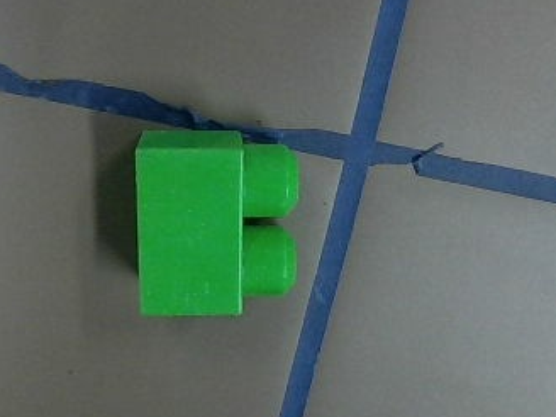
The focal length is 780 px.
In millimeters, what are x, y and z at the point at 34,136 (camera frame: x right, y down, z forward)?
(-92, -27, 292)

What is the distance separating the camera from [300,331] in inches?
12.66

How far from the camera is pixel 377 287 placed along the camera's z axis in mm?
318

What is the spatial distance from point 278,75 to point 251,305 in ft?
0.305

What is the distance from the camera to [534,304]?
32.6 cm

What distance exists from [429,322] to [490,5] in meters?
0.127

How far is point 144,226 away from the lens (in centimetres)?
27.0

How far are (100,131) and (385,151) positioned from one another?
0.357 ft

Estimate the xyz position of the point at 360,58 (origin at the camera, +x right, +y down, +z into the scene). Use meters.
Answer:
(0.030, -0.056, 0.292)

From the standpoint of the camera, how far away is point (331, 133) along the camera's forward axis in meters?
0.299

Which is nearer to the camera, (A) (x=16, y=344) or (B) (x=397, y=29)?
(B) (x=397, y=29)

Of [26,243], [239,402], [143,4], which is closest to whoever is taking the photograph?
[143,4]

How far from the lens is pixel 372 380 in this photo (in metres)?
0.330

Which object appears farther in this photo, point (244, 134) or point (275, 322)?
point (275, 322)

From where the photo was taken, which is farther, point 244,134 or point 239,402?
point 239,402

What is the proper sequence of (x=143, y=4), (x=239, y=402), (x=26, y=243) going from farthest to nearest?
1. (x=239, y=402)
2. (x=26, y=243)
3. (x=143, y=4)

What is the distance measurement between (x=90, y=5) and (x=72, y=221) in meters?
0.083

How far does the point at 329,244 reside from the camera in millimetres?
312

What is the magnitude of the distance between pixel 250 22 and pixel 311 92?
3.4 centimetres

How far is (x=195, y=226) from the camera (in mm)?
271

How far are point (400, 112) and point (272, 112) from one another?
0.160ft

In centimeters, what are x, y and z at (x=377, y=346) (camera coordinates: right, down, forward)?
(4.1, 5.7, 32.6)

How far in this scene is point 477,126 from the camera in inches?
11.93
